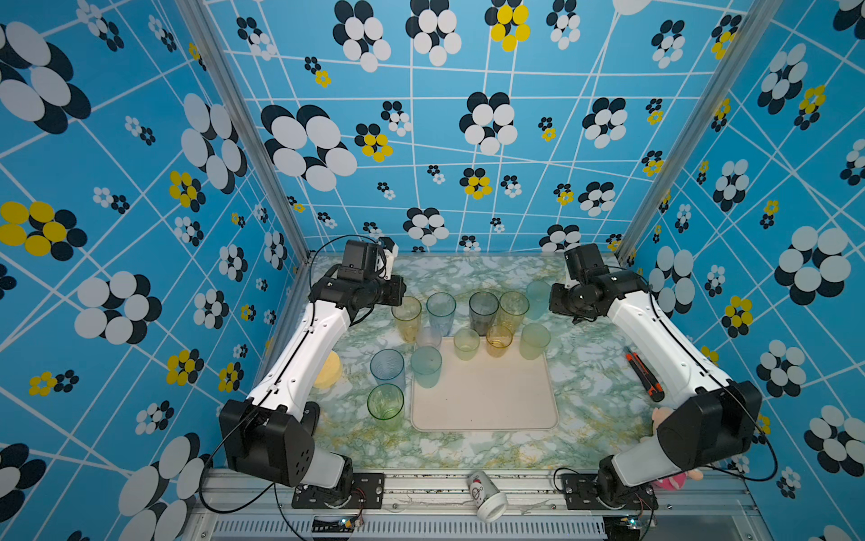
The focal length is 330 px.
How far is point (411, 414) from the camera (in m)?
0.855
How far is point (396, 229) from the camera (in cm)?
119.3
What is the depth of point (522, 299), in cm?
94.1
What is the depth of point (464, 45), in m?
0.774
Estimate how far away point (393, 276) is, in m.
0.720
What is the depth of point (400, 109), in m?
0.882
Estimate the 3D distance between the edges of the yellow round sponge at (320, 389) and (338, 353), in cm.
10.3
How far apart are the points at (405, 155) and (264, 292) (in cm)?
59.8
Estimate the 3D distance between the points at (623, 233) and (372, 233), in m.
0.905
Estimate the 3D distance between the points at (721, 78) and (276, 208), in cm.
125.1
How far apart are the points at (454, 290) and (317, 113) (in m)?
0.653
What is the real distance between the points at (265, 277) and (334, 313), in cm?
63.2
